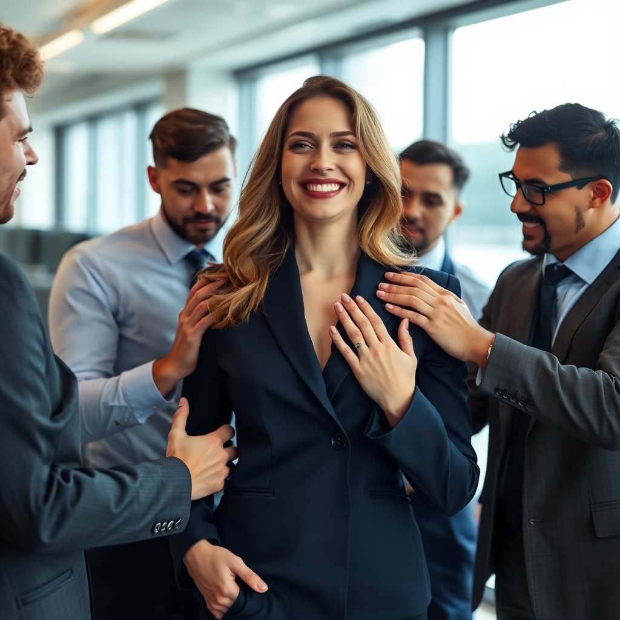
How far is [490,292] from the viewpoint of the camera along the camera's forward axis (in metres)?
3.40

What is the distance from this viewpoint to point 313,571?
1.51 metres

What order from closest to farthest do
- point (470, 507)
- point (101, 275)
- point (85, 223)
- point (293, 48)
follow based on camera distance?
point (101, 275), point (470, 507), point (293, 48), point (85, 223)

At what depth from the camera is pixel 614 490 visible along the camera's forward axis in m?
1.75

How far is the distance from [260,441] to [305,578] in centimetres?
31

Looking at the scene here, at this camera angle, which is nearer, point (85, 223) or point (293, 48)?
point (293, 48)

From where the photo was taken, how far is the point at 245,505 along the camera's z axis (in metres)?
1.59

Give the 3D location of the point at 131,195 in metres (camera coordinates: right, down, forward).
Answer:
(-2.78, -1.79, 10.80)

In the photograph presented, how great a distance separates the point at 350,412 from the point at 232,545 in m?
0.41

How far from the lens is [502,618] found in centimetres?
218

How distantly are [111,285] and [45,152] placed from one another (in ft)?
41.9

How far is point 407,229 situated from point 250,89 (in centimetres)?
574

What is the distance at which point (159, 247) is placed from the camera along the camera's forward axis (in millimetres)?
2469

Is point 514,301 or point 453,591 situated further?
point 453,591

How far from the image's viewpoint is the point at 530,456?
6.15 feet

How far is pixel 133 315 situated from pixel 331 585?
1.21m

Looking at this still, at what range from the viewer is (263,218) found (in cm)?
185

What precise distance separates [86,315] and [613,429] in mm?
1617

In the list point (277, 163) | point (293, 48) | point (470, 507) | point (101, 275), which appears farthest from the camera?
point (293, 48)

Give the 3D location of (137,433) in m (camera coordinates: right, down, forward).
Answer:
(-0.58, 0.42, 2.34)

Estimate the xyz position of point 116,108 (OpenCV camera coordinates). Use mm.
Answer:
(-3134, -3261, 11227)

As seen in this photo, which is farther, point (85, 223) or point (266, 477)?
point (85, 223)

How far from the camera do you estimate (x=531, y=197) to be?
78.1 inches
